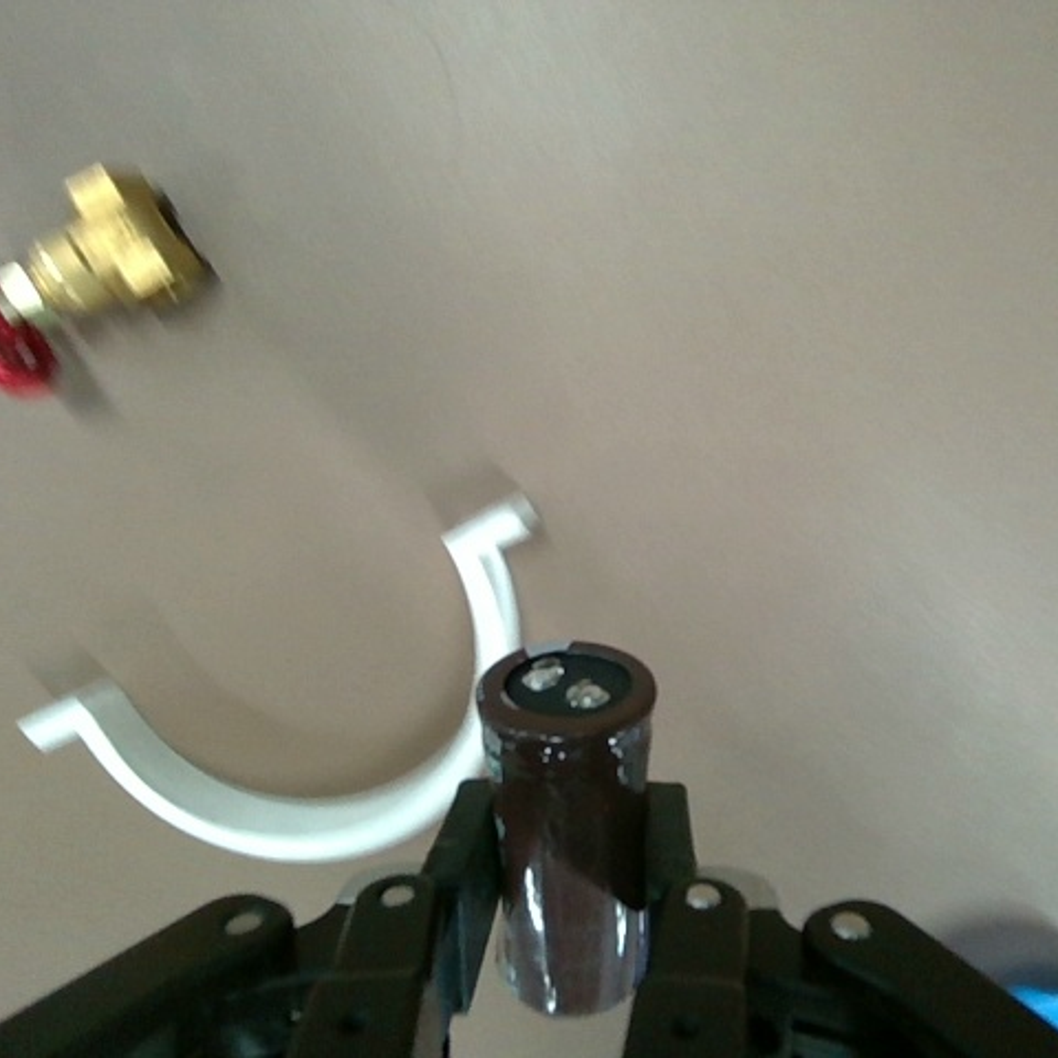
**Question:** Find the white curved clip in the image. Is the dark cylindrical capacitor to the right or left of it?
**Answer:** right

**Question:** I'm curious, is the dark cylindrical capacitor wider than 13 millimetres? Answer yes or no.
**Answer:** yes

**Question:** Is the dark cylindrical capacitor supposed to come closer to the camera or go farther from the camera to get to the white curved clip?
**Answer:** farther

